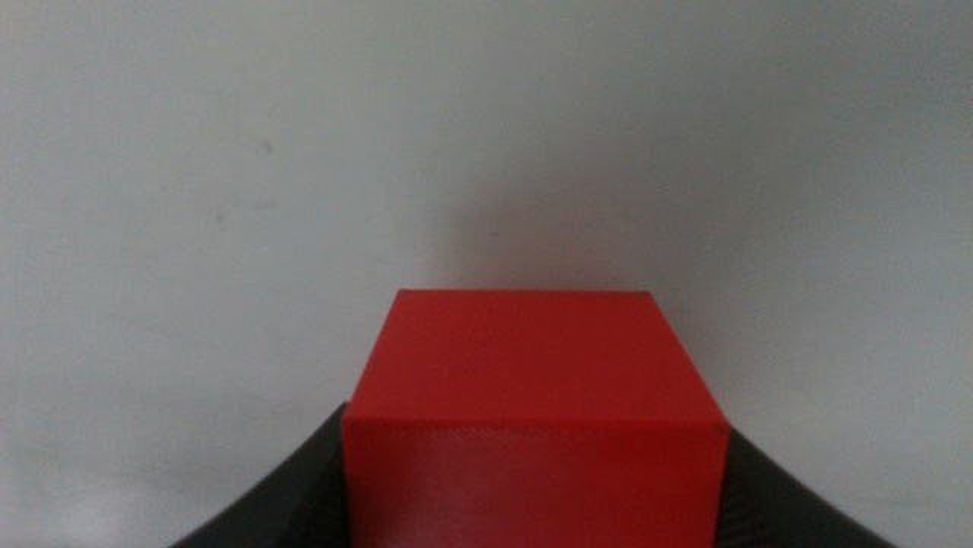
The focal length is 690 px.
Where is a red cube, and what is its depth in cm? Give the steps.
Position in the image: (535, 434)
Opposite edges: (344, 419), (724, 419)
Span in pixels = 724 - 344 = 380 px
Actual span ≈ 5.1 cm
Distance from the camera = focal length × actual span / span in pixels = 690 × 5.1 / 380 = 9.3 cm
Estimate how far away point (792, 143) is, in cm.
13.7
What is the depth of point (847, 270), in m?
0.144
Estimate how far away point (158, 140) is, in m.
0.151
